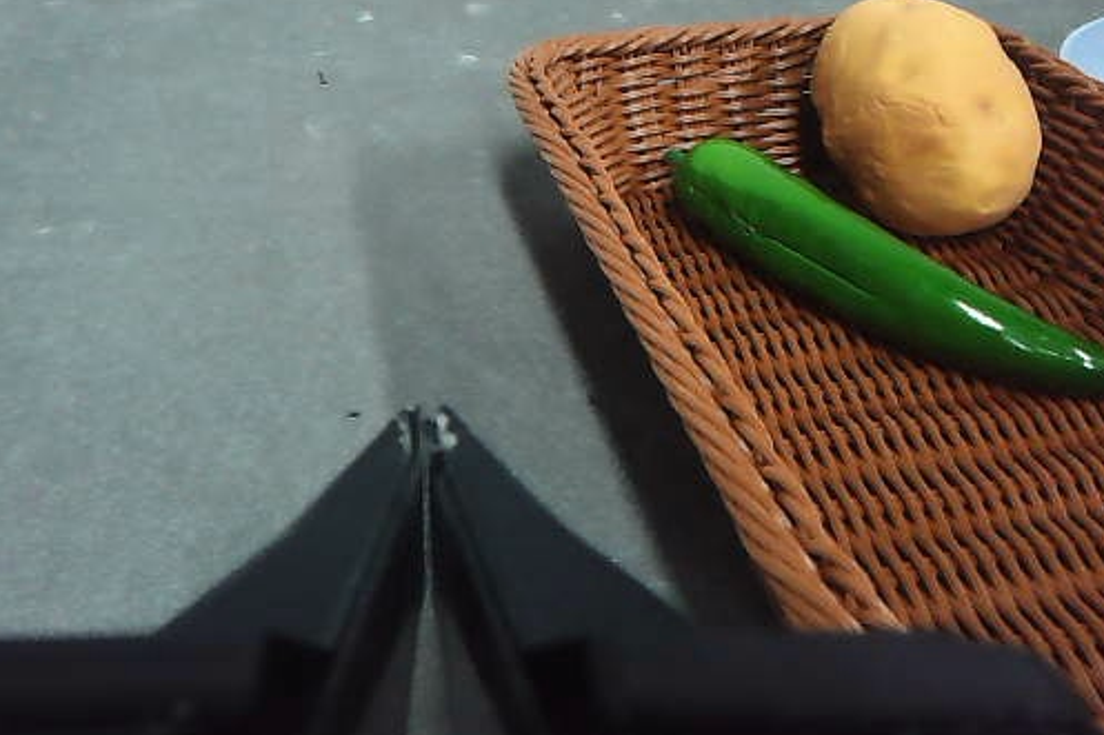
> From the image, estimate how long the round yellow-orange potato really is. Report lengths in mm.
91mm.
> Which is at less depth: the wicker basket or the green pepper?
The wicker basket.
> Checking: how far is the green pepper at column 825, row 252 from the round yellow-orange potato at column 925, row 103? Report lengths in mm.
65mm.
